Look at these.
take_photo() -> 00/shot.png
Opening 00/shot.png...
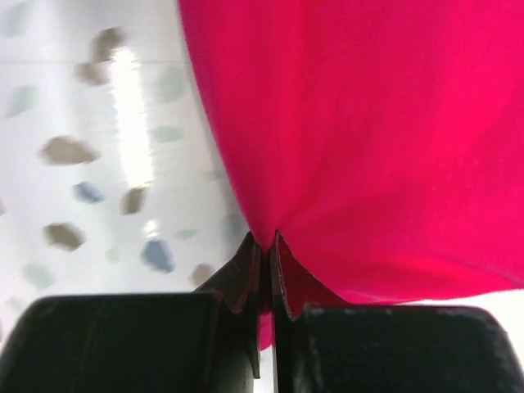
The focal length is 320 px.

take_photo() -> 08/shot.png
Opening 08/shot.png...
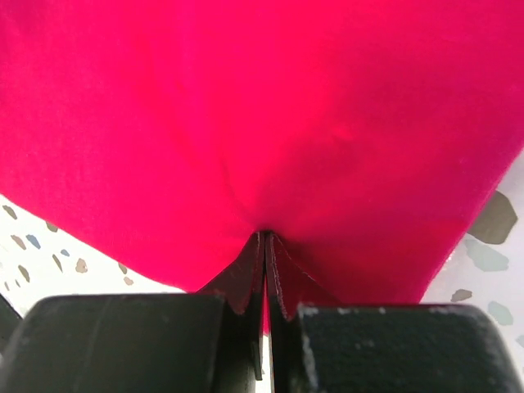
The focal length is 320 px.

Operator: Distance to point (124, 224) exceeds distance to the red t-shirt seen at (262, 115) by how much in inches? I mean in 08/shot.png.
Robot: 2.1
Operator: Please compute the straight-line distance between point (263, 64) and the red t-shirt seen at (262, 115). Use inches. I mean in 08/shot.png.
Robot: 0.7
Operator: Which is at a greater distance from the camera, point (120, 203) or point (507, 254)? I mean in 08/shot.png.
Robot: point (120, 203)
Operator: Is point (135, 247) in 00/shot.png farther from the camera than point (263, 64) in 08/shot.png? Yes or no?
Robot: yes
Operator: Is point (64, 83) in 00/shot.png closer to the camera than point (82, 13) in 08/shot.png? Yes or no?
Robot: yes
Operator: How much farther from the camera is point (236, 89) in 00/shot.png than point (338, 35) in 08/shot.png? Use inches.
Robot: 0.8
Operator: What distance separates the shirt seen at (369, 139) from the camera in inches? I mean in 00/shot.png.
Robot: 5.4
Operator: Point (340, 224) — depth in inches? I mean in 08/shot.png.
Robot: 5.1
